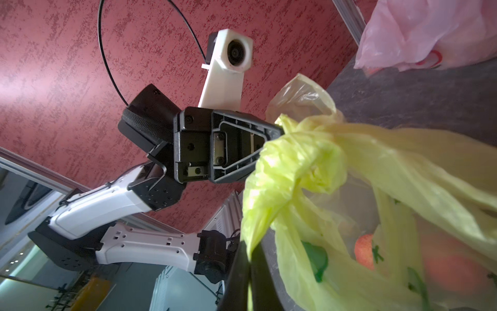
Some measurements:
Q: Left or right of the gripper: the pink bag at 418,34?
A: Right, judging by the image.
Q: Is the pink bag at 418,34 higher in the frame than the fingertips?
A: Yes.
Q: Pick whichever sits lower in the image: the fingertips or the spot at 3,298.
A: In the image, the spot at 3,298 appears lower than the fingertips.
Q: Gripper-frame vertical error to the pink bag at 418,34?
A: Move the gripper 0.123 meters up.
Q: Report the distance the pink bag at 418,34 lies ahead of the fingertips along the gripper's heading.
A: Approximately 0.282 meters.
